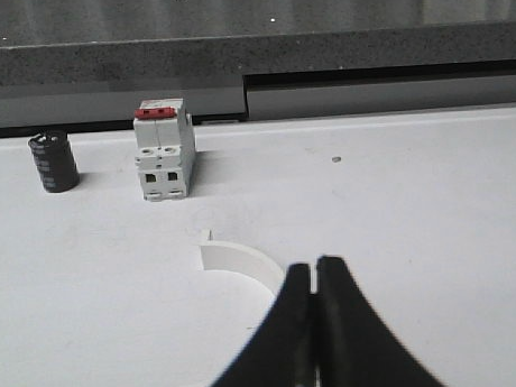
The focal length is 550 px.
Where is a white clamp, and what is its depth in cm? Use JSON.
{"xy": [235, 261], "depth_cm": 37.7}
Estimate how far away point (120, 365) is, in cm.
31.7
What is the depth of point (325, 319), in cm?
9.1
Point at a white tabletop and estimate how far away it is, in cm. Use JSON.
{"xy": [494, 232], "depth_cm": 40.9}
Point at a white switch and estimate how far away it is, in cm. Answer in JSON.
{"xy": [163, 150], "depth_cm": 44.7}
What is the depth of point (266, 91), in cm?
56.9
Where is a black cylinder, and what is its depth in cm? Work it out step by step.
Location: (55, 162)
Opposite edges: (45, 130), (63, 191)
Apparent size = sqrt((63 - 45)^2 + (191 - 130)^2) = 64 px
Real size ≈ 5.5 cm
Depth = focal length * real size / apparent size = 550 * 5.5 / 64 = 47.3 cm
